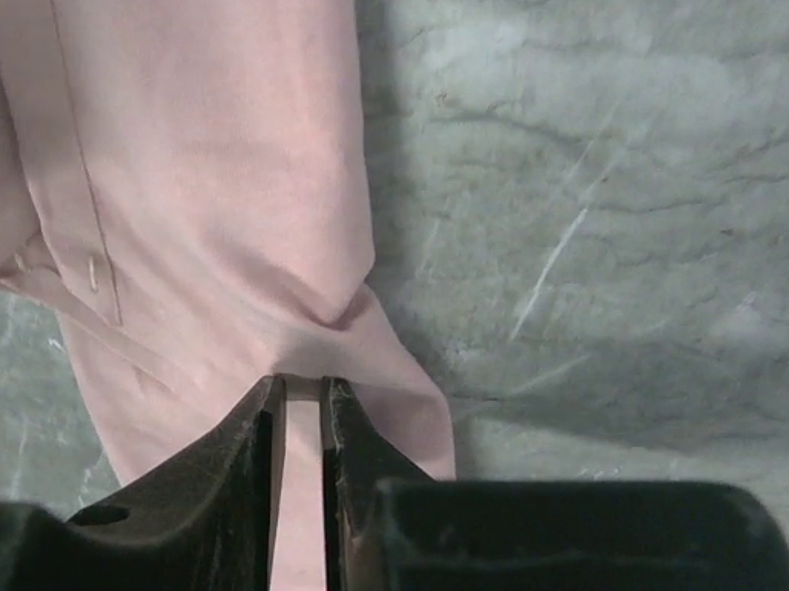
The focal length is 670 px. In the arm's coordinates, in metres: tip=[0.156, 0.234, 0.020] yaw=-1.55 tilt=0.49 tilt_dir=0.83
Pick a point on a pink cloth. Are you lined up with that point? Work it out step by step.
Pink cloth: pixel (148, 65)
Spot straight below the gripper: (321, 366)
Offset right in the picture ≈ -0.030 m
Offset up in the picture ≈ 0.069 m
Picture right, in the arm's axes = (cos(yaw), sin(yaw)) = (cos(-1.55), sin(-1.55)) = (0.021, -1.000)
Picture up, in the arm's axes = (-sin(yaw), cos(yaw)) = (1.000, 0.021)
Move = offset right × picture right + offset up × picture up = -0.030 × (0.021, -1.000) + 0.069 × (1.000, 0.021) = (0.068, 0.031) m
Target = tip + move = (0.156, 0.234) + (0.068, 0.031) = (0.224, 0.265) m
Length of the move = √(0.068² + 0.031²) = 0.075 m
Lined up (within 0.02 m)? 0.075 ≥ 0.02, so no
